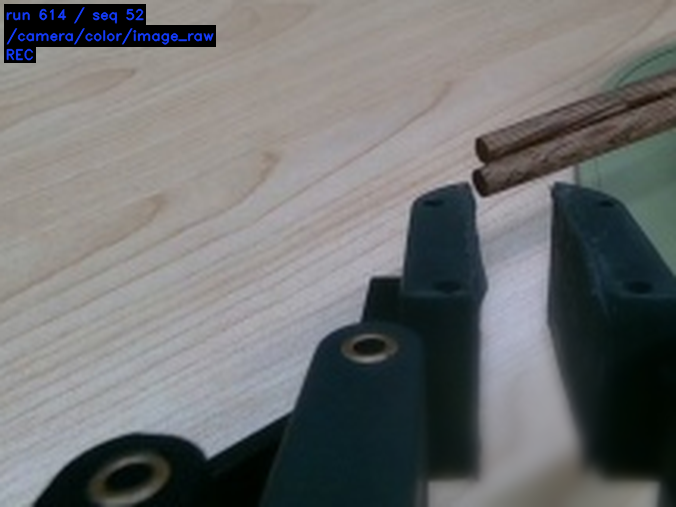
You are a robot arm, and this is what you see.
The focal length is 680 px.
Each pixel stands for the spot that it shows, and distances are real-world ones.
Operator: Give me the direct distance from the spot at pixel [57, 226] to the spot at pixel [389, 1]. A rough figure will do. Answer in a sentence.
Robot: A straight line from the spot at pixel [57, 226] to the spot at pixel [389, 1] would be 6 inches long.
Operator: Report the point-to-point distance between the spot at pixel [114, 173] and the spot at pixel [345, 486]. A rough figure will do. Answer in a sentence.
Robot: From the spot at pixel [114, 173] to the spot at pixel [345, 486] it is 7 inches.
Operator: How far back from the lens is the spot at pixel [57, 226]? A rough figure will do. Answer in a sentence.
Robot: The z-distance from the camera to the spot at pixel [57, 226] is 8 inches.
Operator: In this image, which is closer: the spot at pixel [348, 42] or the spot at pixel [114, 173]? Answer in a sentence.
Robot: Of the spot at pixel [348, 42] and the spot at pixel [114, 173], the shallower in depth is the spot at pixel [114, 173].
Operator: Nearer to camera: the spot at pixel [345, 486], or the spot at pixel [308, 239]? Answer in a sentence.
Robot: Out of the spot at pixel [345, 486] and the spot at pixel [308, 239], closest to the camera is the spot at pixel [345, 486].
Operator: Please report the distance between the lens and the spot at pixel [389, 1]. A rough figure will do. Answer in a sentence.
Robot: The spot at pixel [389, 1] has a depth from the camera of 10 inches.
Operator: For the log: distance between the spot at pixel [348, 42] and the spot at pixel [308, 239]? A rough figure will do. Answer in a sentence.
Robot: The direct distance between the spot at pixel [348, 42] and the spot at pixel [308, 239] works out to 3 inches.
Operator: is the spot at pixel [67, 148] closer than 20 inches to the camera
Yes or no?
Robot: Yes
